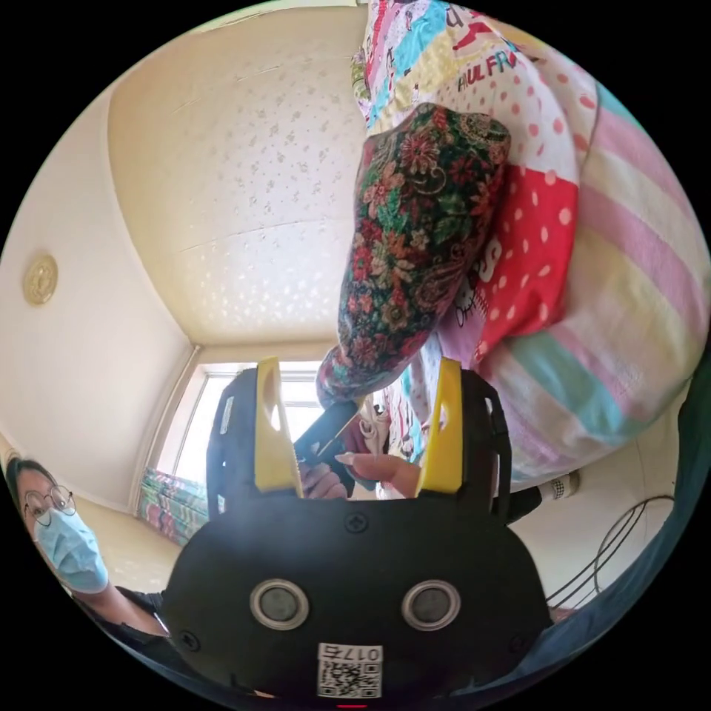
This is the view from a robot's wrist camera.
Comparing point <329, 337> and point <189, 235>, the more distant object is point <329, 337>.
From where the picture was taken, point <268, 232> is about 5.0 feet away.
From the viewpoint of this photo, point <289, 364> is 8.1 feet away.
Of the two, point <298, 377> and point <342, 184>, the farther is point <298, 377>.
